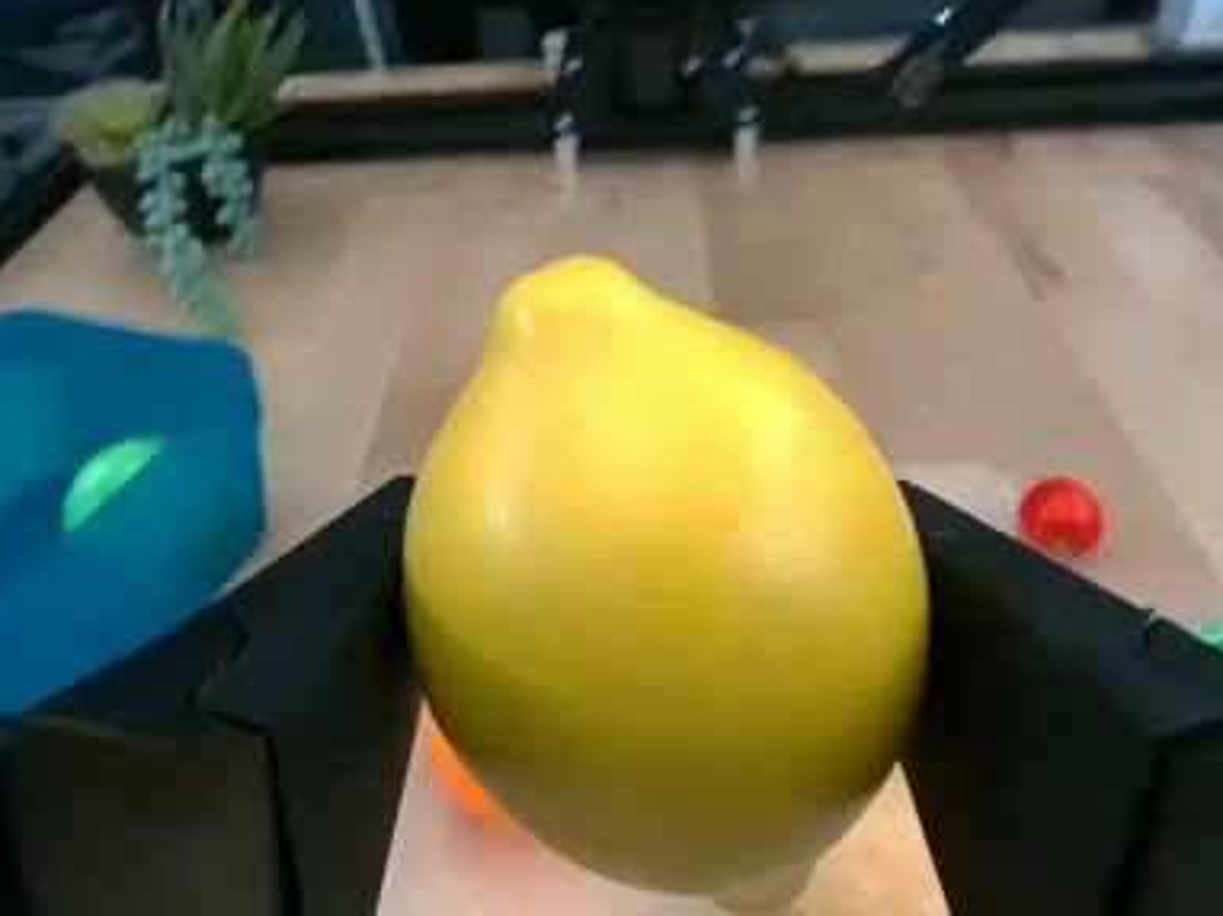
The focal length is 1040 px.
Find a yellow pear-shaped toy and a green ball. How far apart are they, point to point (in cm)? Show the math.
Yellow pear-shaped toy: pixel (667, 568), depth ≈ 6.6 cm
Green ball: pixel (126, 456), depth ≈ 33.0 cm
Difference in the image plane ≈ 14.3 cm
Depth difference = 33.0 − 6.6 = 26.4 cm
Straight-line distance = √(difference in the image plane² + depth difference²) = √(14.3² + 26.4²) = 30.0 cm
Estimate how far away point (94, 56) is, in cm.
311.7
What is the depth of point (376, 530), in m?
0.09
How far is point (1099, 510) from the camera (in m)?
0.32
